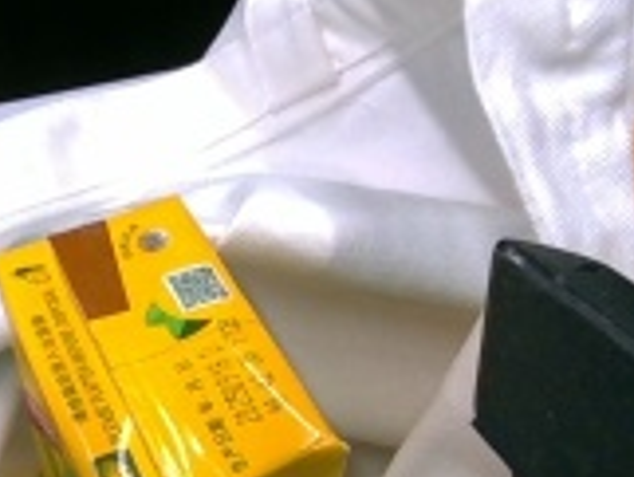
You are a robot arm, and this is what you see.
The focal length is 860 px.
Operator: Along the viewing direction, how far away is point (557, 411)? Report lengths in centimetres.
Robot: 9.1 cm
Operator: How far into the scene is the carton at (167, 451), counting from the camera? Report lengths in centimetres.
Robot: 12.7 cm
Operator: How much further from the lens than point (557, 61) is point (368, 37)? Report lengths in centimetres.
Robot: 8.4 cm
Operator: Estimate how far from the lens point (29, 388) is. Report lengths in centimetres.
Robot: 15.7 cm
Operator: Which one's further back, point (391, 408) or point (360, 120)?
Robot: point (360, 120)
